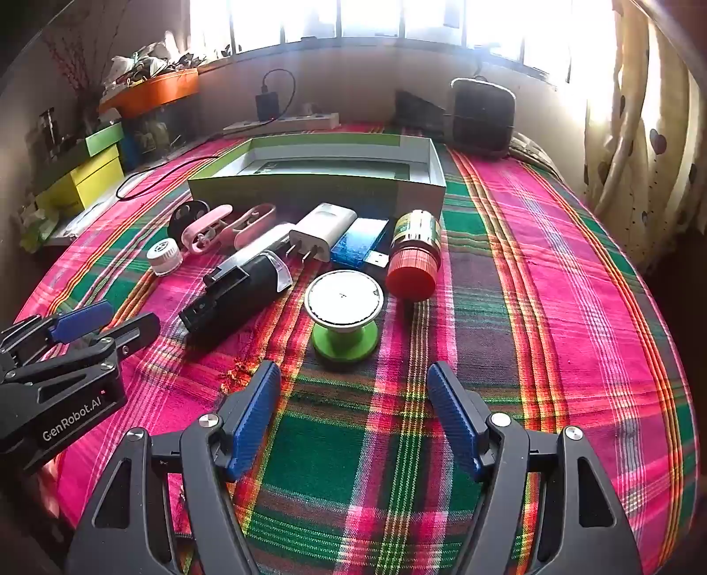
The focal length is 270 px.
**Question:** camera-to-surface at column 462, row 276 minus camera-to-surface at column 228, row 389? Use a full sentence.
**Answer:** Taking the surface at column 228, row 389 as the reference, the surface at column 462, row 276 is farther away by 52 mm.

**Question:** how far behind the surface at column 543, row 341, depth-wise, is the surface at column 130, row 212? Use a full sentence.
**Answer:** Relative to the surface at column 543, row 341, the surface at column 130, row 212 is further back by 138 mm.

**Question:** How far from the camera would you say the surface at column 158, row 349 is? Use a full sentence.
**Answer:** From the look of it, the surface at column 158, row 349 is 130 mm from the camera.

